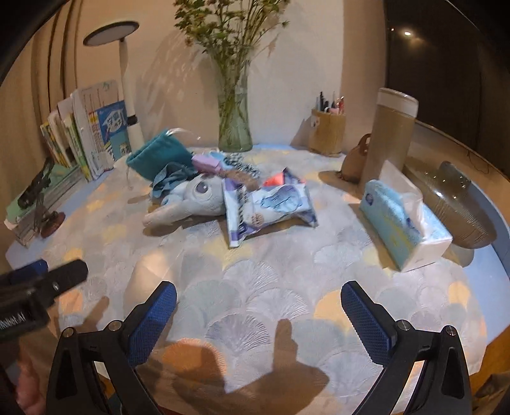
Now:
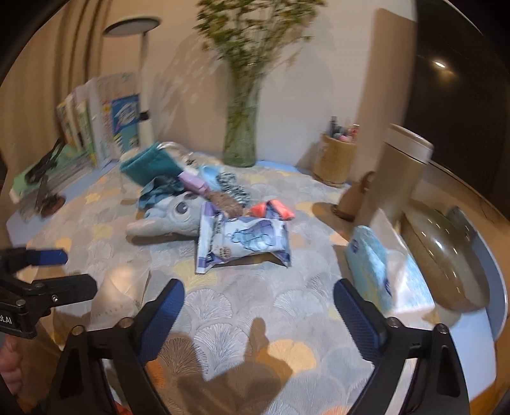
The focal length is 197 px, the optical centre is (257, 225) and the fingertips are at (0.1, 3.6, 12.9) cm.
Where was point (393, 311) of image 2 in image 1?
[421, 244]
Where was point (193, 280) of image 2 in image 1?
[228, 255]
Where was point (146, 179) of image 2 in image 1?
[155, 170]
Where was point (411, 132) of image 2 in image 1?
[399, 92]
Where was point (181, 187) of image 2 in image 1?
[195, 170]
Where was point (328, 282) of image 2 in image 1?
[355, 233]
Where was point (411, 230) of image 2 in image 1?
[415, 178]
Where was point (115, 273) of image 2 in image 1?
[149, 259]
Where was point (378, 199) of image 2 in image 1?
[380, 156]
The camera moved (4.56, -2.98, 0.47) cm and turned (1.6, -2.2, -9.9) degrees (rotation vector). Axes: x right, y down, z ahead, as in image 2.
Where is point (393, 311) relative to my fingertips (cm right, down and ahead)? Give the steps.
Same point in image 1: (421, 244)
Lens distortion: too large to triangulate
Depth ≈ 14.6 cm
Right of the camera ≈ 13.4 cm
Down from the camera ≈ 8.4 cm
From the fingertips = (right, down, depth) - fingertips = (13.4, 8.4, 14.6) - (0.1, 3.6, 12.9) = (13.3, 4.8, 1.7) cm
Between the fingers? no
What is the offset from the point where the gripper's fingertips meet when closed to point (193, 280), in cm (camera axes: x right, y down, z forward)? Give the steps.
Same point in image 1: (228, 255)
Lens distortion: too large to triangulate
Depth ≈ 22.0 cm
Right of the camera ≈ -7.6 cm
Down from the camera ≈ 6.5 cm
From the fingertips = (right, down, depth) - fingertips = (-7.6, 6.5, 22.0) - (0.1, 3.6, 12.9) = (-7.7, 2.9, 9.1) cm
Between the fingers? no
